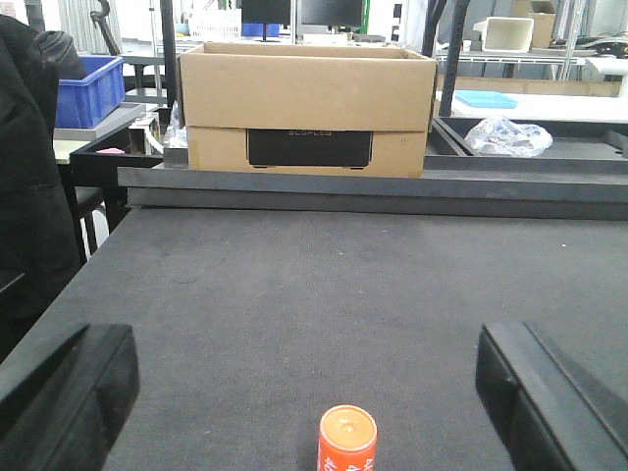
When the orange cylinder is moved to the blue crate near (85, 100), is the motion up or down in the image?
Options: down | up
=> up
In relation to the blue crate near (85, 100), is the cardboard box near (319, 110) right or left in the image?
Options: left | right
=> right
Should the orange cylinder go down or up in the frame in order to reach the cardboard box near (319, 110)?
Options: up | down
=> up
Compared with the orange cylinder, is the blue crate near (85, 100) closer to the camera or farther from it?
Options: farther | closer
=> farther
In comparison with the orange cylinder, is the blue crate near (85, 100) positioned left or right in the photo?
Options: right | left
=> left
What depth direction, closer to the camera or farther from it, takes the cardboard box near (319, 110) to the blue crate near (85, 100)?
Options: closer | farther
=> farther
